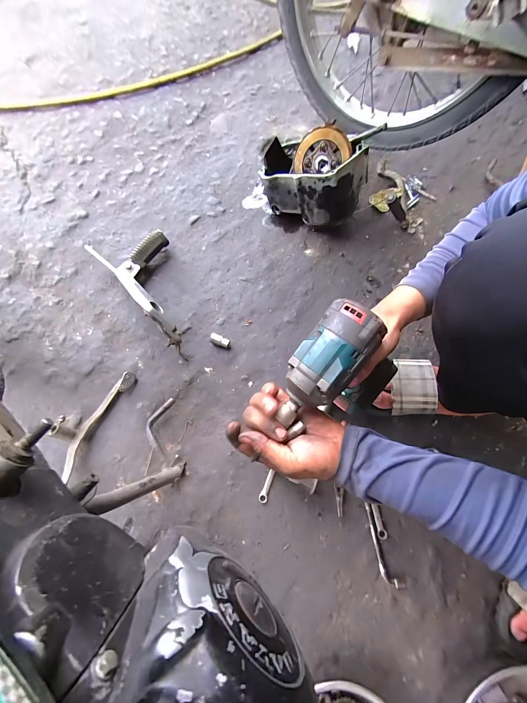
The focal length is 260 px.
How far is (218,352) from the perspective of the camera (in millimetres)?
548

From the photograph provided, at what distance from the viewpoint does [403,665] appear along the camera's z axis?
0.416 metres

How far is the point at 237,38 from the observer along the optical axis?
3.172 ft

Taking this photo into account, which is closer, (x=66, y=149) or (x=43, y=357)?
(x=43, y=357)

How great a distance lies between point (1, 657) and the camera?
9.9 cm

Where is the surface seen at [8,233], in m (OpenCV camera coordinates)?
(-0.602, -0.278, 0.616)

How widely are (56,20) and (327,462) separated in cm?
149.2

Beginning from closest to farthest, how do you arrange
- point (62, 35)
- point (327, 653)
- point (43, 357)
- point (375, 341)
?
point (375, 341) → point (327, 653) → point (43, 357) → point (62, 35)

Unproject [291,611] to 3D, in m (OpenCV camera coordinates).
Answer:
(0.046, 0.424, 0.424)

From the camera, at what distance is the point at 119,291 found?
58.1cm

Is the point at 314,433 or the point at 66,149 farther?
the point at 66,149

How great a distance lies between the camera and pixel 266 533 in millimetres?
455

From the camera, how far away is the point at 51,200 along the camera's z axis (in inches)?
25.52

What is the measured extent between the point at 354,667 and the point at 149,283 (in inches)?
30.89

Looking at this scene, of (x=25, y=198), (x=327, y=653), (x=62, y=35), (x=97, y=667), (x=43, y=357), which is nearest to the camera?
(x=97, y=667)

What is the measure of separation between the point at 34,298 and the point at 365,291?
736 mm

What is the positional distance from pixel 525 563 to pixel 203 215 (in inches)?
30.36

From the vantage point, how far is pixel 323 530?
462 mm

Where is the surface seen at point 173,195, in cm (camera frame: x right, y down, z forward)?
(-23.2, -40.1, 66.8)

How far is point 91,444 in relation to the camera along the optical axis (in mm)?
485

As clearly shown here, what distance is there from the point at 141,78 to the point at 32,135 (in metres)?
0.356

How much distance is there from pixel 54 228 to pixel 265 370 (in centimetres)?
61.0

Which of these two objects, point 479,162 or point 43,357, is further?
point 479,162
